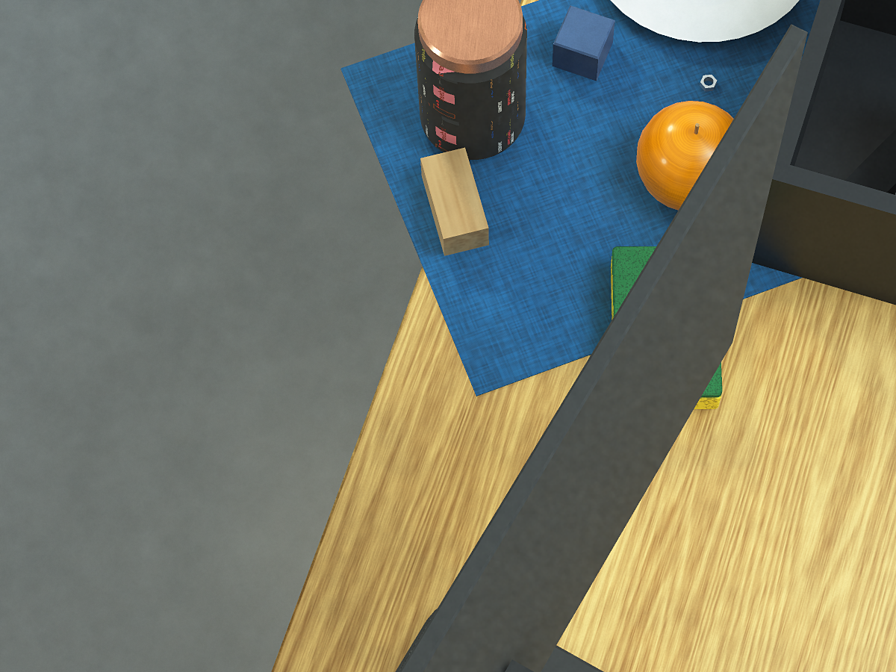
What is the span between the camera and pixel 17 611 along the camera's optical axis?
2264mm

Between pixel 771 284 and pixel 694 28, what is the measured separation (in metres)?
0.185

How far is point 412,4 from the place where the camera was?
251.8 cm

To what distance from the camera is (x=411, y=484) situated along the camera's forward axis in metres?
1.421

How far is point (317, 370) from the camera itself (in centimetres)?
235.5

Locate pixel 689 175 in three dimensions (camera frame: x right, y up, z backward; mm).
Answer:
(151, 100, -1434)

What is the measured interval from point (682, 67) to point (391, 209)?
92.3 centimetres

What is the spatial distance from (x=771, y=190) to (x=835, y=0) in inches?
5.12

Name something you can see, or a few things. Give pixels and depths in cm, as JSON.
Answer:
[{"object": "cube", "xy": [583, 42], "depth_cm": 150.0}, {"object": "nut", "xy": [708, 78], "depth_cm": 152.1}]

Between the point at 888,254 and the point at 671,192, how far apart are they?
14.2 centimetres

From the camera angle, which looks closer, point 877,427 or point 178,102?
point 877,427

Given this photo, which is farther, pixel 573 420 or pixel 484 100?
pixel 484 100

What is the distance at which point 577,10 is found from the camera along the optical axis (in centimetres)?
150.9

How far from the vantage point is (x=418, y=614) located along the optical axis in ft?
4.557

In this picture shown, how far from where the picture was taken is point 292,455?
7.612 feet

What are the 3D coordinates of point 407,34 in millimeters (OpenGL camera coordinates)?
(-44, 328, -2504)

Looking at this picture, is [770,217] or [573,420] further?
[770,217]

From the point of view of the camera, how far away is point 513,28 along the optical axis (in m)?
1.394
